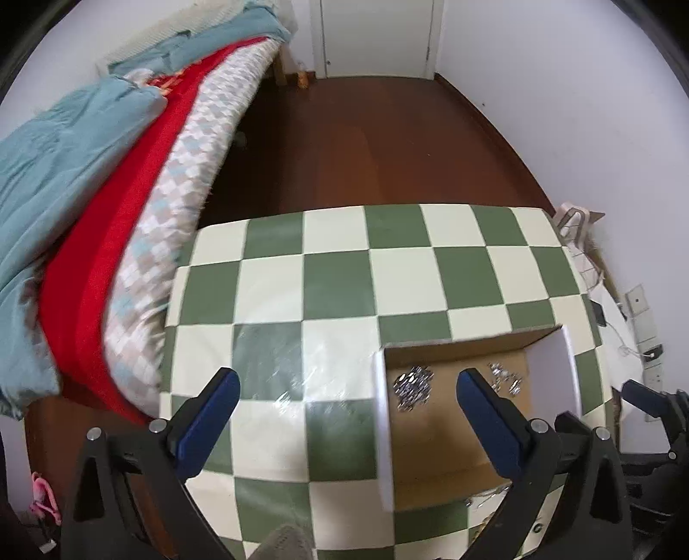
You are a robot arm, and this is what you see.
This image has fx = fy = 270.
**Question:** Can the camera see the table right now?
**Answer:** yes

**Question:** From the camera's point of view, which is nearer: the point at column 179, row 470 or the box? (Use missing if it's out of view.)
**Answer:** The point at column 179, row 470 is closer.

